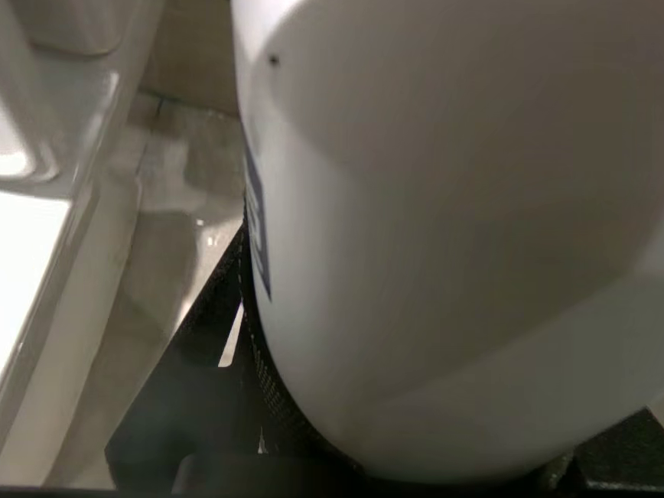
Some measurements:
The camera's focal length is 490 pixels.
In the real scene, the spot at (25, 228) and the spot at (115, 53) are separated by 115 millimetres, point to point.
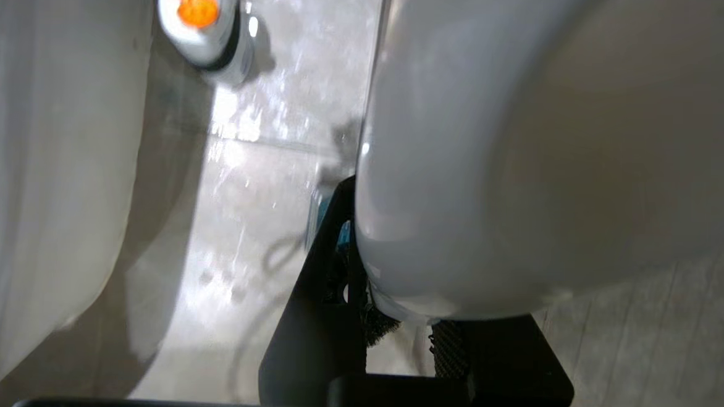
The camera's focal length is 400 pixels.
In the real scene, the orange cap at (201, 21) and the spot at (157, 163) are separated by 321 millimetres, point to point.
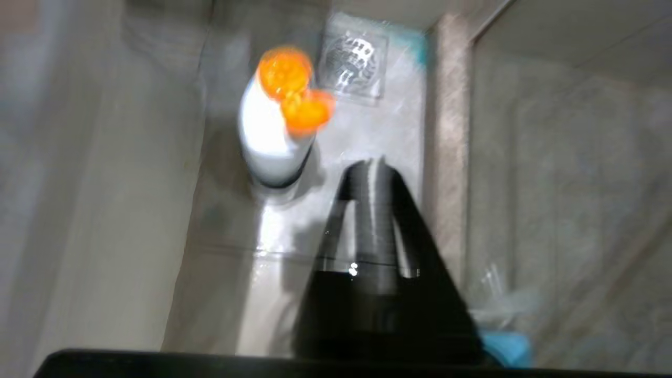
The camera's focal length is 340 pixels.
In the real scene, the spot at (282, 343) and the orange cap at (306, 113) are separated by 333 millimetres, point to point.
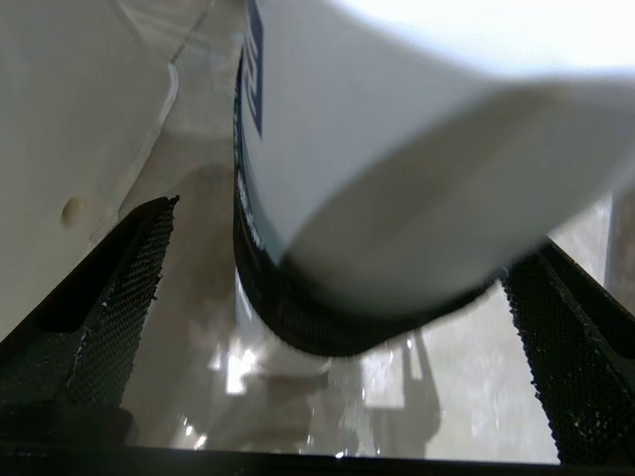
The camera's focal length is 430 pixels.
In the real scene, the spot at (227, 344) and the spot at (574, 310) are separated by 203 millimetres, point to point.
